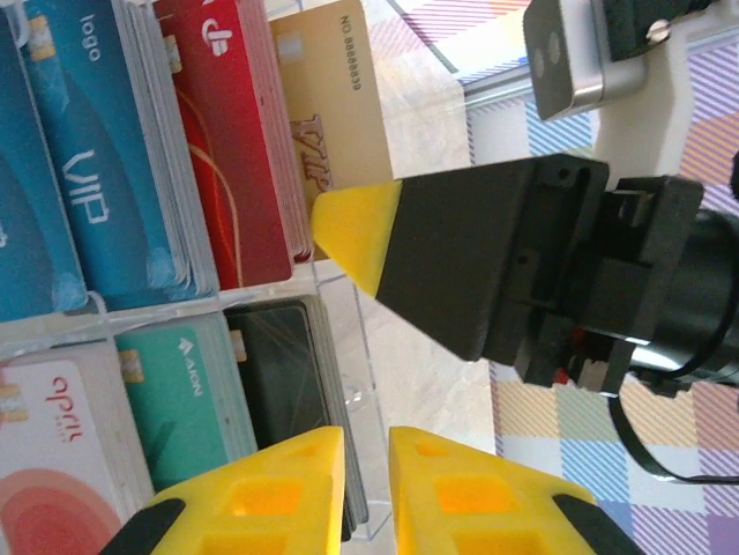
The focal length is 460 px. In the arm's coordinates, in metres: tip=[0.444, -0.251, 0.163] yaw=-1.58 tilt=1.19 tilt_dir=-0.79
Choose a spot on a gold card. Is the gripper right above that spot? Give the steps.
Gold card: at (329, 116)
Spot straight below the gripper: (118, 437)
Gap right in the image ≈ 0.027 m
Gap up in the image ≈ 0.105 m
Image right, in the arm's axes = (cos(yaw), sin(yaw)) = (cos(-1.58), sin(-1.58)) = (-0.009, -1.000)
Image up, in the arm's axes = (-sin(yaw), cos(yaw)) = (1.000, -0.009)
Move = gap right × image right + gap up × image up = 0.027 × (-0.009, -1.000) + 0.105 × (1.000, -0.009) = (0.105, -0.028) m
New position = tip + move = (0.444, -0.251) + (0.105, -0.028) = (0.549, -0.279) m
Distance to move = √(0.105² + (-0.028)²) = 0.109 m
Lined up (within 0.02 m)? 0.109 ≥ 0.02, so no
